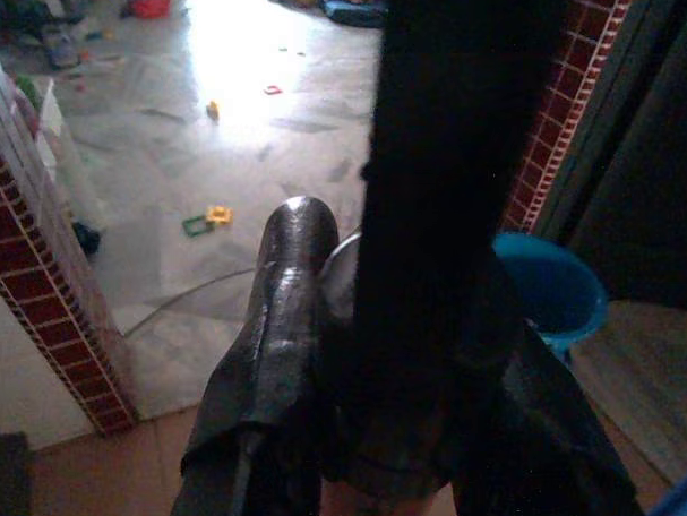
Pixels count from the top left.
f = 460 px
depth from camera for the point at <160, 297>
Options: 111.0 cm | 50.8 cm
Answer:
111.0 cm
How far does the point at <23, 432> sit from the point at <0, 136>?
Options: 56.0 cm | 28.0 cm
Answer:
56.0 cm
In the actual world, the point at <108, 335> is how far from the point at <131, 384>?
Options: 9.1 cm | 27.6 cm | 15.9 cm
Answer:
15.9 cm
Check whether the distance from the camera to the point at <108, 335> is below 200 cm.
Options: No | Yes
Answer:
Yes
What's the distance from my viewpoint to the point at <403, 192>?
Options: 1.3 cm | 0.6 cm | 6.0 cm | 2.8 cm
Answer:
6.0 cm
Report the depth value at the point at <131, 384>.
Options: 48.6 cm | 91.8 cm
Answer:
91.8 cm
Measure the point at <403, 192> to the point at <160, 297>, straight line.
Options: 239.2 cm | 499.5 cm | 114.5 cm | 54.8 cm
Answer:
114.5 cm
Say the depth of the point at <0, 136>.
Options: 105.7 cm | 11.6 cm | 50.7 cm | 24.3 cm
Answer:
50.7 cm
